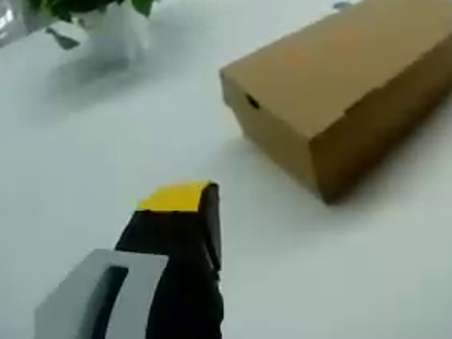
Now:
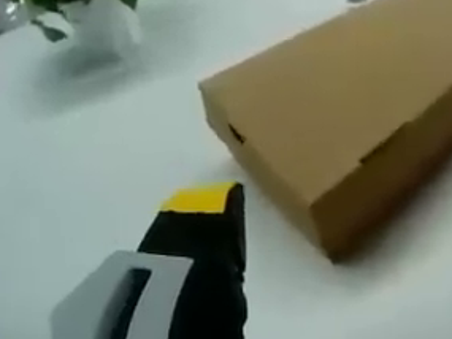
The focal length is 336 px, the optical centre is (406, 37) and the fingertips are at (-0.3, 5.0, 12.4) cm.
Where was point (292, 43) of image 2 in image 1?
[288, 39]
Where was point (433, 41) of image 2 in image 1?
[402, 33]
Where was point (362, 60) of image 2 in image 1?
[346, 48]
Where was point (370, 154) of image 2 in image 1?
[352, 107]
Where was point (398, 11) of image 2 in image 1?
[375, 13]
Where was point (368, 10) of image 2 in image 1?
[350, 13]
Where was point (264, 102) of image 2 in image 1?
[272, 78]
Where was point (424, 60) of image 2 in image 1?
[393, 46]
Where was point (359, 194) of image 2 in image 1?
[345, 139]
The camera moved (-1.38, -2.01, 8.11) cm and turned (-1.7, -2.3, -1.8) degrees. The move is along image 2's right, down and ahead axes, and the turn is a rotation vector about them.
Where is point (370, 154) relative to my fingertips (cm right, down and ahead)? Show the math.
Same point in image 1: (352, 107)
Lens distortion: small
Without the rotation = (352, 107) rotated by (1.7, 2.3, 1.8) degrees = (364, 95)
Disparity in y = 95 − 154 = -59 px
Pixels from centre = 95 − 37 = 58 px
Depth = (focal length × move down − pixels from centre × move ahead) / disparity = (336 × (-2.01) − 58 × 8.11) / (-59) = (-675.36 − 470.38) / (-59) = -1145.74 / (-59) = 19.4 cm
Right of the camera ≈ -2.2 cm
Down from the camera ≈ 7.1 cm
From the fingertips = (right, down, depth) − fingertips = (-2.2, 7.1, 19.4) − (-0.3, 5.0, 12.4) = (-1.9, 2.1, 7.0) cm
Is that point where the fingertips would close? no
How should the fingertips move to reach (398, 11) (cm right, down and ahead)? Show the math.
Same point in image 1: (375, 13)
Lens distortion: small
Without the rotation = (375, 13) rotated by (1.7, 2.3, 1.8) degrees = (389, 2)
Disparity in x = 389 − 398 = -9 px, too small to triangulate
Depth ≈ 34.7 cm
Right of the camera = (x − centre x) × depth / focal length = (398 − 406) × 34.7 / 336 = -0.8 cm
Down from the camera = (y − centre y) × depth / focal length = (11 − 37) × 34.7 / 336 = -2.7 cm
From the fingertips = (right, down, depth) − fingertips = (-0.8, -2.7, 34.7) − (-0.3, 5.0, 12.4) = (-0.5, -7.7, 22.3) cm
Is that point where the fingertips would close? no
